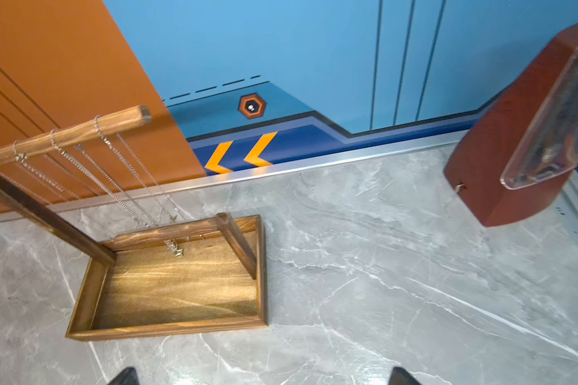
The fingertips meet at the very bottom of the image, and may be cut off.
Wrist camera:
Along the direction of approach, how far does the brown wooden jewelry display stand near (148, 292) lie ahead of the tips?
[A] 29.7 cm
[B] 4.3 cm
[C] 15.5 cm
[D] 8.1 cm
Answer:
[A] 29.7 cm
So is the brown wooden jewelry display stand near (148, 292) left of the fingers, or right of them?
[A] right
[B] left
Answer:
[B] left
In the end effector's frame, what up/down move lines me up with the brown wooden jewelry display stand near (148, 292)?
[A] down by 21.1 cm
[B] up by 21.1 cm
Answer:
[A] down by 21.1 cm
